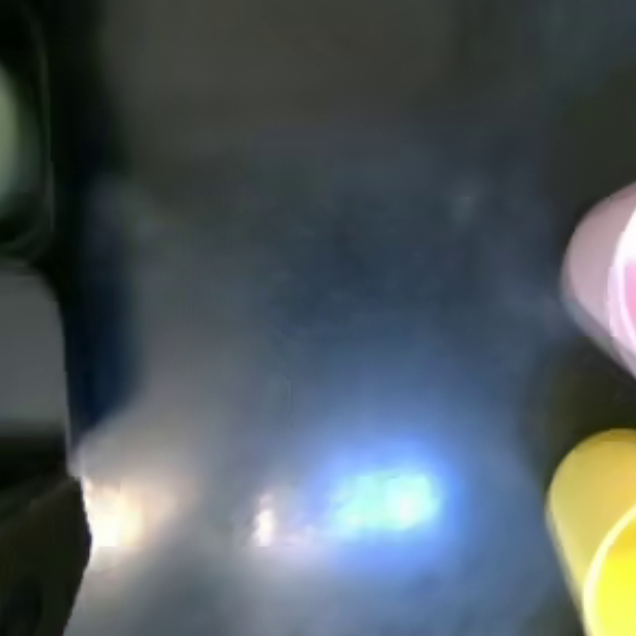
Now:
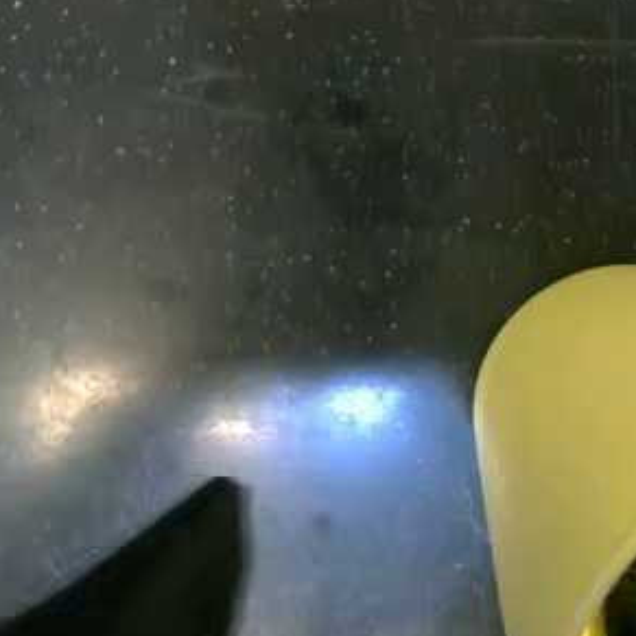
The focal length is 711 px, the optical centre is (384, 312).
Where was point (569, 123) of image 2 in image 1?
[575, 380]
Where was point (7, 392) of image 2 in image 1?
[314, 505]
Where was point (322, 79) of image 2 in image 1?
[464, 363]
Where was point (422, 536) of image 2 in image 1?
[506, 585]
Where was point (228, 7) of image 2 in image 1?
[425, 333]
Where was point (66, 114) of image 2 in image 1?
[353, 379]
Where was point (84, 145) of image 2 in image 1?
[359, 392]
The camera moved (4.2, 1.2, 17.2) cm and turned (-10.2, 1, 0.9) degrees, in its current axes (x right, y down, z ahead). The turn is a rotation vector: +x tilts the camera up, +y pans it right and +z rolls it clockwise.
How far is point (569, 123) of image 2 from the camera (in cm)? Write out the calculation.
Match in image 1: (575, 380)
Lens distortion: small
Without the rotation = (575, 380) rotated by (10.2, -1, -0.9) degrees = (562, 250)
Disparity in y = 250 − 123 = 127 px
Pixels from centre = 250 − 312 = -62 px
Depth = (focal length × move down − pixels from centre × move ahead) / disparity = (711 × 1.2 − (-62) × 17.2) / 127 = (853.2 − (-1066.4)) / 127 = 1919.6 / 127 = 15.1 cm
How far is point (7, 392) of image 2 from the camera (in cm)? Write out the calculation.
Match in image 1: (314, 505)
Lens distortion: small
Without the rotation = (314, 505) rotated by (10.2, -1, -0.9) degrees = (306, 375)
Disparity in x = 306 − 7 = 299 px
Pixels from centre = 306 − 384 = -78 px
Depth = (focal length × move right − pixels from centre × move ahead) / disparity = (711 × 4.2 − (-78) × 17.2) / 299 = (2986.2 − (-1341.6)) / 299 = 4327.8 / 299 = 14.5 cm
